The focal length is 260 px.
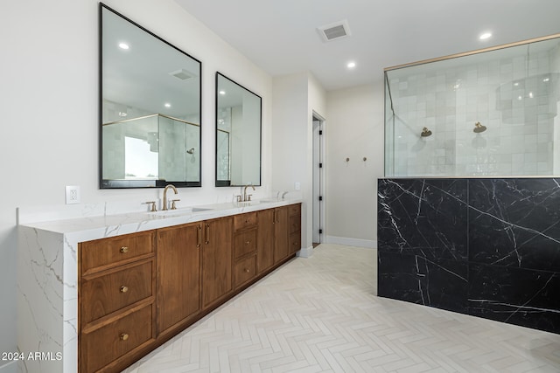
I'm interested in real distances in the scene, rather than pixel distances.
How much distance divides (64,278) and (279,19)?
2988 mm

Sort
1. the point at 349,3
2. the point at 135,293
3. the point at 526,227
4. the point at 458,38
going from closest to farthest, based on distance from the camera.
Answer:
the point at 135,293 → the point at 526,227 → the point at 349,3 → the point at 458,38

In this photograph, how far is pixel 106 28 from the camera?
1.96 m

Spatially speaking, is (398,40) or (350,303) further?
(398,40)

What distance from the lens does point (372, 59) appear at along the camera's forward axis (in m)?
3.82

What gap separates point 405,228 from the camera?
2582 millimetres

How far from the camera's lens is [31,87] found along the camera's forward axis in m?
1.58

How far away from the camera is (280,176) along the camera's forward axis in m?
4.31

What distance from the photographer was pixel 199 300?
2.14 m

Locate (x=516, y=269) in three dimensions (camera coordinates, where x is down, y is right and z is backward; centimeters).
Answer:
(70, 199, -216)

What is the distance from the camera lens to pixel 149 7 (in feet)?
7.57

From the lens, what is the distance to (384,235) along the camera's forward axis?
2684 millimetres

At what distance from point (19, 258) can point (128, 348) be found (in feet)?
2.76

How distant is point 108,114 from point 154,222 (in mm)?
952

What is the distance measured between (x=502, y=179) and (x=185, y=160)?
2937 mm

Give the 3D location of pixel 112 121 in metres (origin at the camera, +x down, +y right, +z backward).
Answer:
(-0.51, -1.31, -2.01)

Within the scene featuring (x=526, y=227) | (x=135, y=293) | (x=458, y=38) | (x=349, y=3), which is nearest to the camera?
(x=135, y=293)

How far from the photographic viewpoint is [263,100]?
414cm

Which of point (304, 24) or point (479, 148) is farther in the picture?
point (304, 24)

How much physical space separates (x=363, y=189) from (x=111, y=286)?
13.7 ft

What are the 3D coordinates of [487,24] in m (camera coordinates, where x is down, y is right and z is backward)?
(-1.84, 2.36, -2.92)

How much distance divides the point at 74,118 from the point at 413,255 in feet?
10.1

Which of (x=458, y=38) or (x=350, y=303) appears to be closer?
(x=350, y=303)
